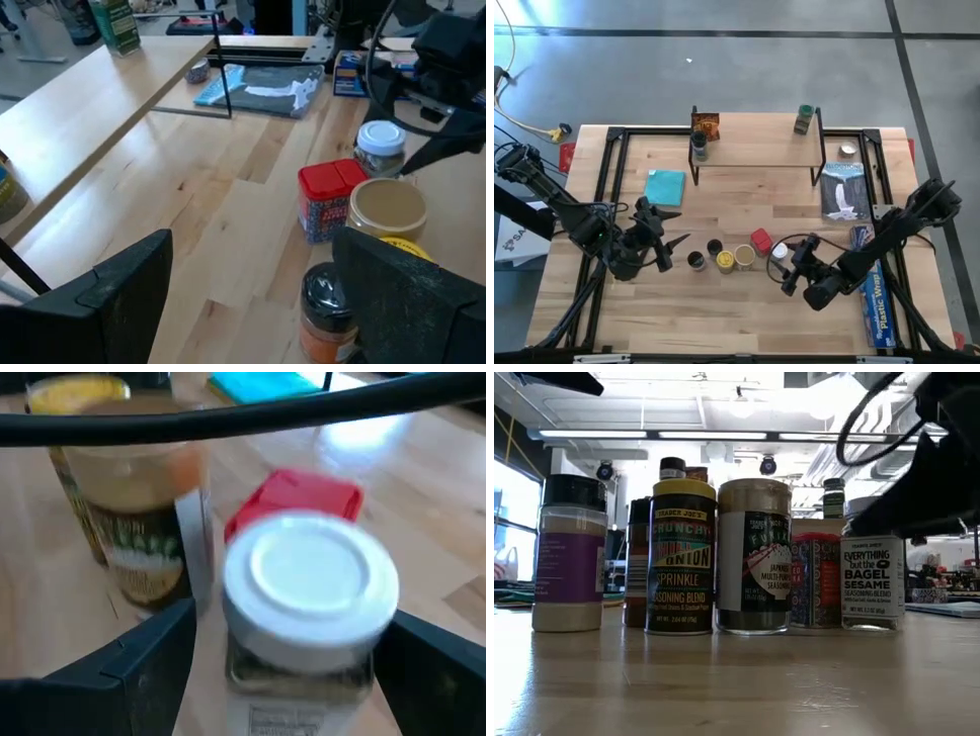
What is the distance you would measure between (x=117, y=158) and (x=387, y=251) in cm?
52.9

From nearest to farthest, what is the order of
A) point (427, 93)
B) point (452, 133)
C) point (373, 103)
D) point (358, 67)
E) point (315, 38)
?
point (452, 133), point (427, 93), point (373, 103), point (358, 67), point (315, 38)

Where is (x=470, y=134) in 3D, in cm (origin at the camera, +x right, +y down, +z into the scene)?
(20.7, -4.3, 31.4)

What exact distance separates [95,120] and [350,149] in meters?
0.353

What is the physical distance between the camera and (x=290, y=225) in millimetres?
406

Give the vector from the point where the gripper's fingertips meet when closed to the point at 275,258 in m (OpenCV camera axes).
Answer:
(0.035, 0.067, 0.266)

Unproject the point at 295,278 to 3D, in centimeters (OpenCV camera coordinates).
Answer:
(5.5, 10.4, 35.6)

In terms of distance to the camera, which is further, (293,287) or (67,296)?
(293,287)

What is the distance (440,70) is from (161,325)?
0.379 metres

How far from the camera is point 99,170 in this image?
53.0 cm

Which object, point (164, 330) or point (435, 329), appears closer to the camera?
point (435, 329)

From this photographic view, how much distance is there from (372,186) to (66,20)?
158.13 inches

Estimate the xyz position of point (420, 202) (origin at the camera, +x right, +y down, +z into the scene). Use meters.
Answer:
(0.142, 0.017, 0.272)

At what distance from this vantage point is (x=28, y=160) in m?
0.314

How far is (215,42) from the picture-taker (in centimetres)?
49.6

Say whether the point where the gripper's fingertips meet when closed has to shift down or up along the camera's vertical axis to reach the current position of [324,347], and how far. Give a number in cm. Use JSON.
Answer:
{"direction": "down", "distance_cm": 10.9}

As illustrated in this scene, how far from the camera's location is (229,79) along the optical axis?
0.683 m

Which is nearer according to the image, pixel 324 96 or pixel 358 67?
pixel 358 67

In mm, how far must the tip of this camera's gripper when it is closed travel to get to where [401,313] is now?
50

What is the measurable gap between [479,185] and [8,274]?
0.601 metres

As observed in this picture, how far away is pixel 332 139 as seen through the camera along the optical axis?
517mm

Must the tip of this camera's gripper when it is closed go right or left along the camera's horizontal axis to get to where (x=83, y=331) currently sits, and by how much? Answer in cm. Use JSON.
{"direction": "left", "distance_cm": 2.9}

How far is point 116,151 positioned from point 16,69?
3539 mm

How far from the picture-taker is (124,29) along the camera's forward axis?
45.9 cm

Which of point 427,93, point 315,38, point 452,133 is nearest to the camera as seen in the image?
point 452,133

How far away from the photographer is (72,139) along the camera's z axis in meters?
0.333

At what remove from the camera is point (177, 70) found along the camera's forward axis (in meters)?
0.422
